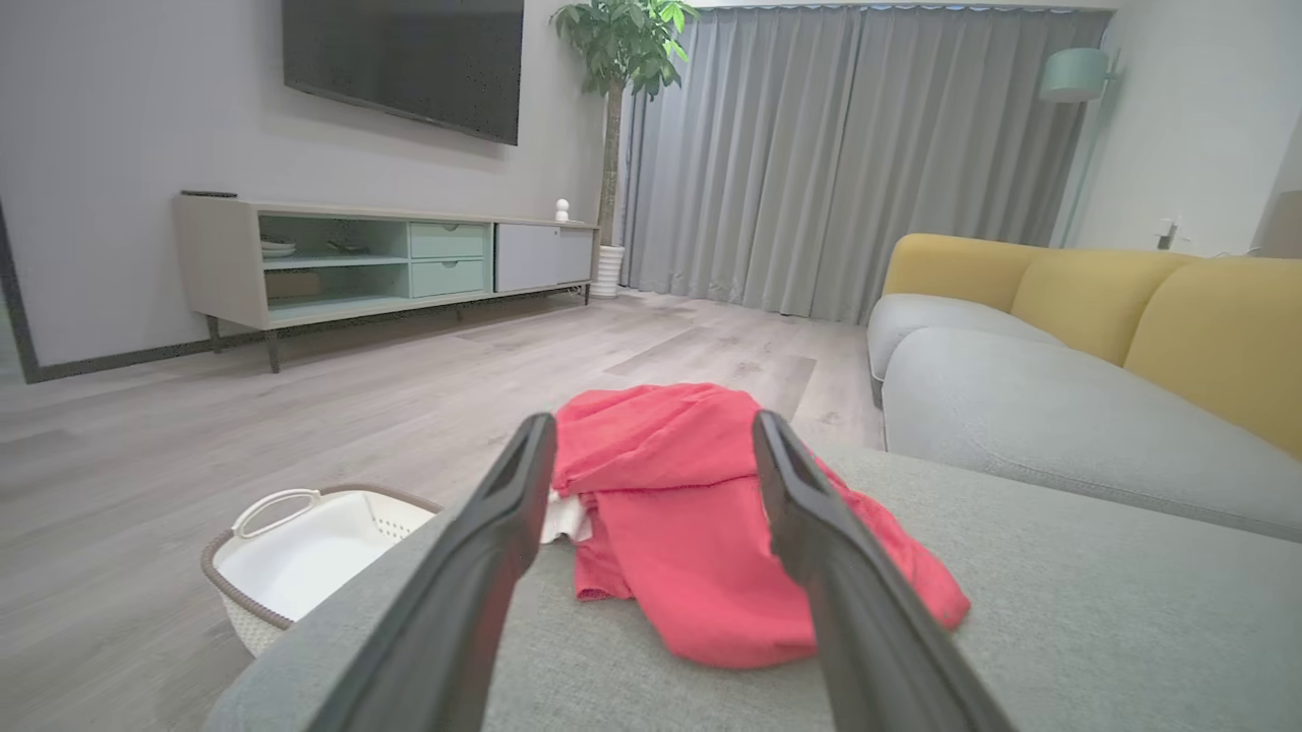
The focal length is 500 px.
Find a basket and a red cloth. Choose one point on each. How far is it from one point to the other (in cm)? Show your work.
Basket: pixel (278, 567), depth ≈ 64.2 cm
Red cloth: pixel (657, 453), depth ≈ 28.0 cm
Gap in the image plane ≈ 53.7 cm
Depth gap = 64.2 - 28.0 = 36.2 cm
Straight-line distance = √(gap in the image plane² + depth gap²) = √(53.7² + 36.2²) = 64.8 cm
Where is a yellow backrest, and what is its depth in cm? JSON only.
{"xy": [1204, 339], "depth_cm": 106.7}
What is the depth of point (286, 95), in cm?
163.6
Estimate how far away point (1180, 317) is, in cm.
117.4
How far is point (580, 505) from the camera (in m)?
0.300
